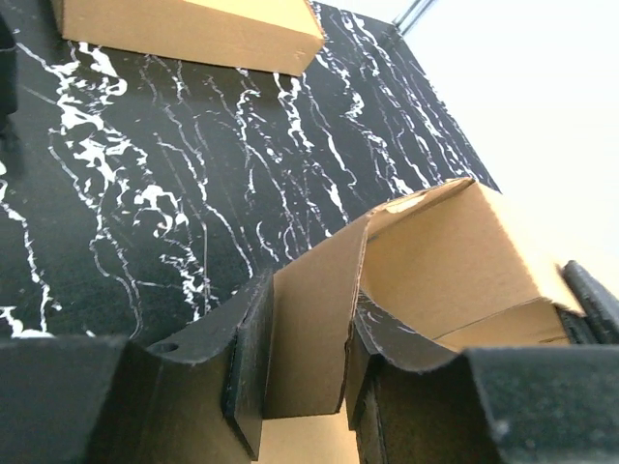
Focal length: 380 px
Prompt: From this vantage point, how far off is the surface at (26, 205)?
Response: Around 246 mm

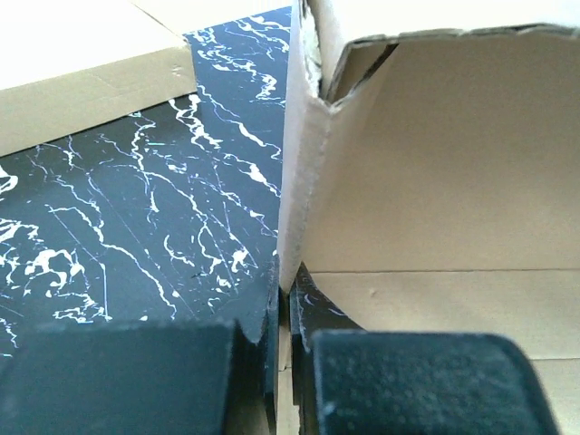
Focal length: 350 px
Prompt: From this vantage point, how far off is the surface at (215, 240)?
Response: Around 294 mm

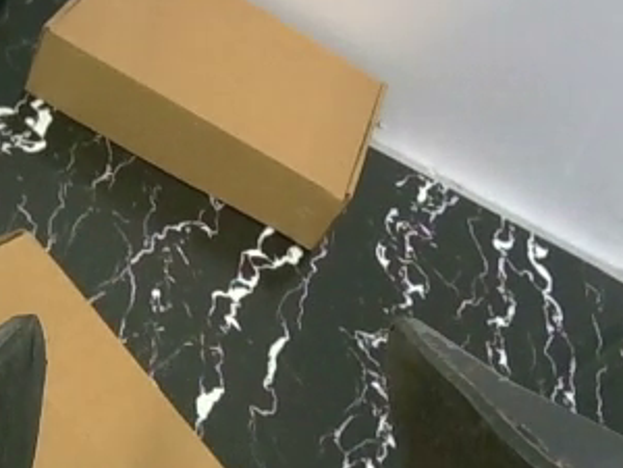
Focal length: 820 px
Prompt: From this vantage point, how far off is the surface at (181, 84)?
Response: Around 609 mm

